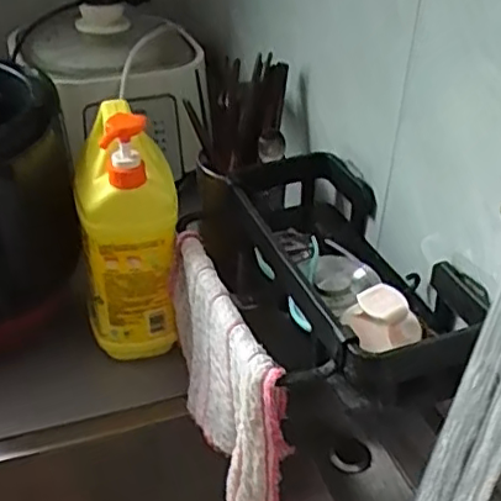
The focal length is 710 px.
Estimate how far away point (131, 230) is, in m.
0.65
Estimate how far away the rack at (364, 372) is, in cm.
68.1
